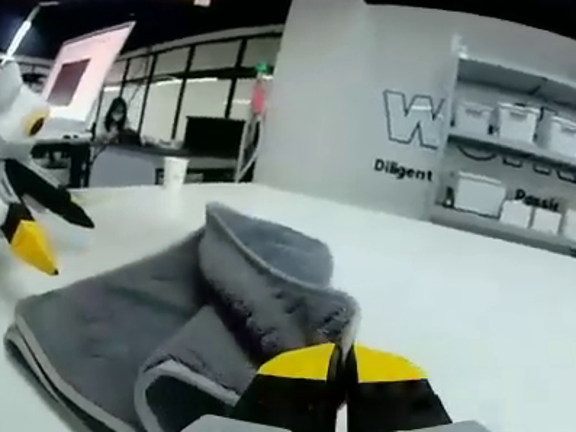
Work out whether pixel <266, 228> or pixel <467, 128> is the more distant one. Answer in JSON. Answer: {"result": "pixel <467, 128>"}
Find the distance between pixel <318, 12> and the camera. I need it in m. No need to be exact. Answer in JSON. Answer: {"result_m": 2.6}
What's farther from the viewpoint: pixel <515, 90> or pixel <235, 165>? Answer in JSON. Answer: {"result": "pixel <235, 165>"}
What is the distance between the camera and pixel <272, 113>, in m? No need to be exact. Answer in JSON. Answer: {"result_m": 2.9}
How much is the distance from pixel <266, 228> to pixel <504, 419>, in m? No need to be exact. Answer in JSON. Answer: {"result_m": 0.3}
